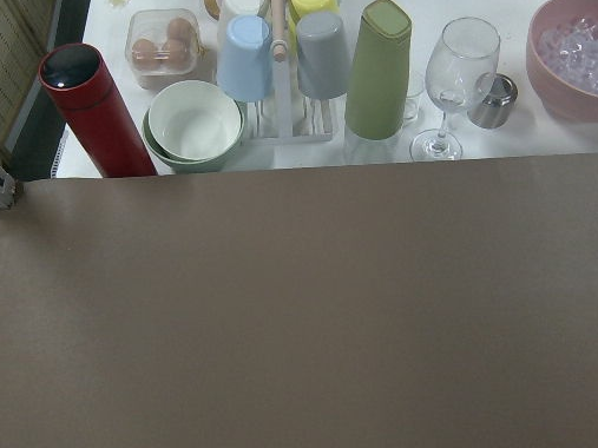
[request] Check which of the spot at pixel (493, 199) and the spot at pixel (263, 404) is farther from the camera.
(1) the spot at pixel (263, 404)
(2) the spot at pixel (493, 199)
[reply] 2
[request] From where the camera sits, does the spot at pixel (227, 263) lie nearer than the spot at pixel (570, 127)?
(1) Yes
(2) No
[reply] 1
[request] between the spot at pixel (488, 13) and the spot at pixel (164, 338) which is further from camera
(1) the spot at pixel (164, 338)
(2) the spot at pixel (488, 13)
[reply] 2
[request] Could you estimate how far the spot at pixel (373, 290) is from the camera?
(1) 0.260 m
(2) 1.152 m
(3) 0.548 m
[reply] 3
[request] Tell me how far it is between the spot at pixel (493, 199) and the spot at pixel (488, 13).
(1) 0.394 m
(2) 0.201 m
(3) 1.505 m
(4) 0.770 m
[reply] 1
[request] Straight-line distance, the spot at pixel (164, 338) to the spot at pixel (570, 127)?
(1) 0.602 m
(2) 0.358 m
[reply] 1
